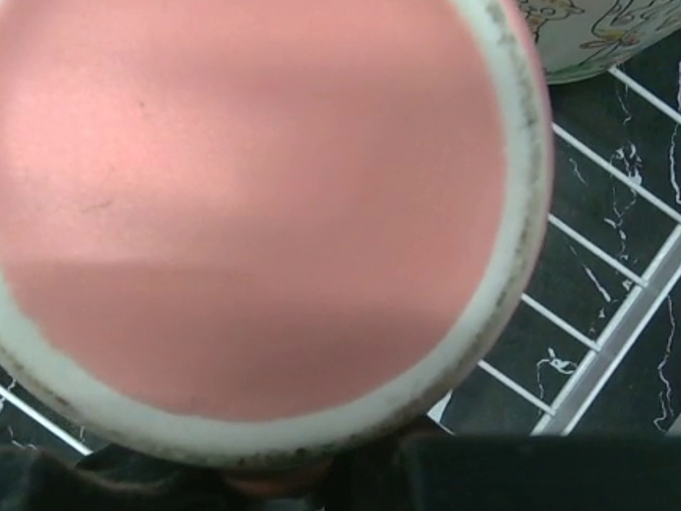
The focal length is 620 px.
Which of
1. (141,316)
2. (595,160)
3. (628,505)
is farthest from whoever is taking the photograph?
(595,160)

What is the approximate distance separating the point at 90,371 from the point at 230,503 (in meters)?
0.02

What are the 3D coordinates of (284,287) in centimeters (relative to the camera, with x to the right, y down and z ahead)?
(-0.6, 0.3, 6.3)

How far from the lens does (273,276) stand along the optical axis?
0.06 meters

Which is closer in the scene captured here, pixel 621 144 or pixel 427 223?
pixel 427 223

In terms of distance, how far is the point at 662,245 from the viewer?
0.25m

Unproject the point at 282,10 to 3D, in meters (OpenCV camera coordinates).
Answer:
(-0.006, -0.025, 0.064)

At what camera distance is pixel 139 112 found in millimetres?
62

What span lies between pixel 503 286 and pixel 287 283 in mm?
23

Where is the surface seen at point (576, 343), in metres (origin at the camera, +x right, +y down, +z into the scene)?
(0.097, 0.036, 0.255)

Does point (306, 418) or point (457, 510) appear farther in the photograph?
point (306, 418)

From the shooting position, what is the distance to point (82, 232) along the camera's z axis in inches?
2.45

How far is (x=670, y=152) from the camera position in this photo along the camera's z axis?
25.4 cm

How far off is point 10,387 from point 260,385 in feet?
0.76

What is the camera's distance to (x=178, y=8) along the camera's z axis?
63 millimetres

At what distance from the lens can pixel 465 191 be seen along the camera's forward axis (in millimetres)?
65

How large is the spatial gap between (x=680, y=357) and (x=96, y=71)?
26.2cm

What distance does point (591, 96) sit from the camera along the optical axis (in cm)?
25.3

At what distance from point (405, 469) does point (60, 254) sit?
0.140ft

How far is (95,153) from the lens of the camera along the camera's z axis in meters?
0.06

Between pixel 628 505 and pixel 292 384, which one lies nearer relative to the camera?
pixel 628 505

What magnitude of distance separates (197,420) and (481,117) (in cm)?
4.3

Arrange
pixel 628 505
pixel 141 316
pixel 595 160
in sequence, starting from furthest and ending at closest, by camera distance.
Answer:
pixel 595 160, pixel 141 316, pixel 628 505
